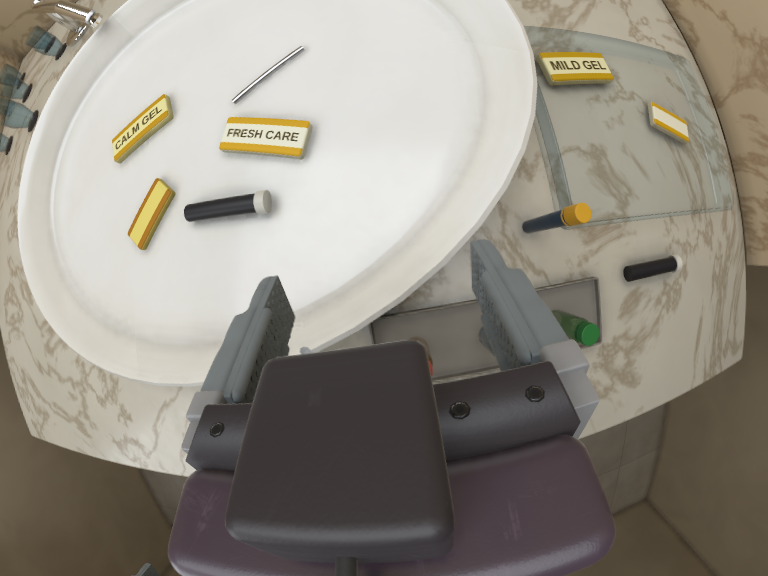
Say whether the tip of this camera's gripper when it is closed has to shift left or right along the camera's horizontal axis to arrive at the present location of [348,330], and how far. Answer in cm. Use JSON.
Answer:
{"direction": "left", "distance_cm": 2.9}

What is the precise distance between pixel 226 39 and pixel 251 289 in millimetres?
394

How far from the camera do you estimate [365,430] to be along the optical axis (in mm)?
42

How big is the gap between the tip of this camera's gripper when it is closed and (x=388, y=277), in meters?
0.158

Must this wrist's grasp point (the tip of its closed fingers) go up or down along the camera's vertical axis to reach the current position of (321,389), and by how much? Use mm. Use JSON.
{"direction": "down", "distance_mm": 20}

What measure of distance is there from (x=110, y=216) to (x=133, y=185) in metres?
0.072

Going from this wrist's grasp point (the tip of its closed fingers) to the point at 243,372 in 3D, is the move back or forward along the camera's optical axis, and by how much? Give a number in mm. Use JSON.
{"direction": "back", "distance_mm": 57}

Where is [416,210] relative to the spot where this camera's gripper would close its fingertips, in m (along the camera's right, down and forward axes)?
(0.040, -0.084, 0.194)

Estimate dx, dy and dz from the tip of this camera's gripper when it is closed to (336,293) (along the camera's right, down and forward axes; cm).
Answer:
(-5.0, 1.0, 20.2)

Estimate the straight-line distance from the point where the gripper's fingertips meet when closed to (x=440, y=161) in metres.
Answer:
0.247

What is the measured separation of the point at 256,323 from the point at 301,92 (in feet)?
1.155

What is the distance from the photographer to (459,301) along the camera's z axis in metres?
0.370

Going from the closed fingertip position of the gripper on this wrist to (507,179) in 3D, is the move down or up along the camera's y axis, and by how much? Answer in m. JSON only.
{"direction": "up", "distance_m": 0.098}

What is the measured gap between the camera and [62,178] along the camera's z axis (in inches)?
14.91

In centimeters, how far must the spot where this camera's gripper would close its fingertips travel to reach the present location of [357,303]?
15.6

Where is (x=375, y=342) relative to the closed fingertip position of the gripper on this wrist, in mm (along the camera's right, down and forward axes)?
(-6, 68, 217)

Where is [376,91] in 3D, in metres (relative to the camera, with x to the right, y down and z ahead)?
(-0.009, -0.243, 0.343)

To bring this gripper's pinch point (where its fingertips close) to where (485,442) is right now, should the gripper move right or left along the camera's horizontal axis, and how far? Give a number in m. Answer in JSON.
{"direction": "right", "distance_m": 0.024}

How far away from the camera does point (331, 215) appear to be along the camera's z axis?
359 mm

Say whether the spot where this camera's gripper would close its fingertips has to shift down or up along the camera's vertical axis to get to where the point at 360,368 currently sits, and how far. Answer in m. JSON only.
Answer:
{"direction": "down", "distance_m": 0.017}
